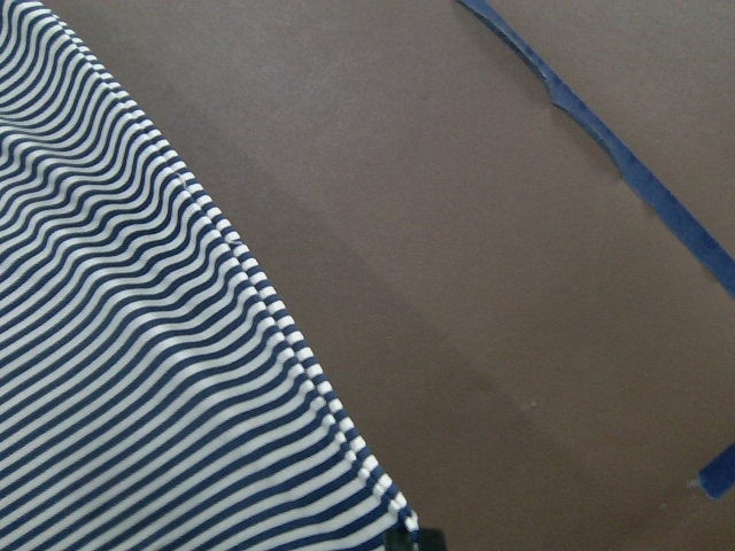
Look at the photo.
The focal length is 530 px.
Where along the depth axis is point [148, 359], counting from the camera?
Answer: 17.9 centimeters
What's the camera's distance to point [535, 308]?
Answer: 19.8 centimeters
Give me the range from the camera to point [404, 185].
Answer: 21.3 centimeters
Is point [54, 294] out past 30 centimeters from the camera?
Answer: Nope
Kindly provide the distance between point [350, 342] and point [54, 294].
Answer: 11.0 centimeters
Quick one: depth of point [164, 386]?
Answer: 17.6 centimeters
What is the distance between the camera and point [350, 342]?
Answer: 20.0 centimeters
